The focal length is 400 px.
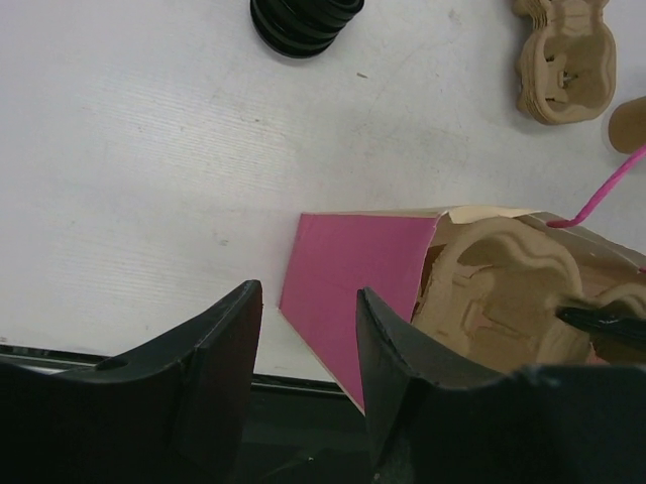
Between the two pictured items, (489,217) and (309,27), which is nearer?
(489,217)

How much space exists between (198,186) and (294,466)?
342 mm

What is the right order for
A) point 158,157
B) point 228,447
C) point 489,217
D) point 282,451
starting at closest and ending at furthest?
point 228,447 → point 489,217 → point 158,157 → point 282,451

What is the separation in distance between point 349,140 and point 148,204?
21.9 centimetres

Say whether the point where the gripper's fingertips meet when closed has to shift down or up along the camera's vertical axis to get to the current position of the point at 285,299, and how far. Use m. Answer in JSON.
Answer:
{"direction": "down", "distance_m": 0.038}

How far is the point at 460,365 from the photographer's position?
76 millimetres

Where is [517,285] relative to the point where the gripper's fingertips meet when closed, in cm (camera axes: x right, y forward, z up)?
(11.4, 7.0, -0.5)

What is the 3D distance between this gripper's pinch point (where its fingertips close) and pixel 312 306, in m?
0.165

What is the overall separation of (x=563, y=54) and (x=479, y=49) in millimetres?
100

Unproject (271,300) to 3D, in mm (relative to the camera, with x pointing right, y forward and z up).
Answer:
(-55, 436, -60)

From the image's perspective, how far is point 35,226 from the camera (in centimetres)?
37.1

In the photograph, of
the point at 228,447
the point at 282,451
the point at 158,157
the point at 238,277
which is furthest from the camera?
the point at 282,451

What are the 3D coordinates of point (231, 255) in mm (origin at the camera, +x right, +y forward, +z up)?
(-94, 419, -9)

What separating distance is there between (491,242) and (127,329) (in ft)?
1.186

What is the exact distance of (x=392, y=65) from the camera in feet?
1.417

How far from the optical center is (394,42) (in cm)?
42.9

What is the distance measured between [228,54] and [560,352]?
0.377 metres

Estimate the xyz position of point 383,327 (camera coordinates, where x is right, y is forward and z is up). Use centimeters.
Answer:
(1.5, 9.9, -2.0)

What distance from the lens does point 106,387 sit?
45mm

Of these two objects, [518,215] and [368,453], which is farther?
[368,453]

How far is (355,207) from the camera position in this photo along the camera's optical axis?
1.458 feet

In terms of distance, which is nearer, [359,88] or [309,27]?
[309,27]

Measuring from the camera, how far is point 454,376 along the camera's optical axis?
6.7cm

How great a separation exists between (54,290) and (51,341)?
0.051m

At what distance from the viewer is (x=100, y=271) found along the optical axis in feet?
1.279

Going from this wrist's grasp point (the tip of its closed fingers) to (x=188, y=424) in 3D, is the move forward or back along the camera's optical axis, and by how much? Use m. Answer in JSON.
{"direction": "back", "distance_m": 0.077}

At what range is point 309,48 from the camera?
1.215 ft
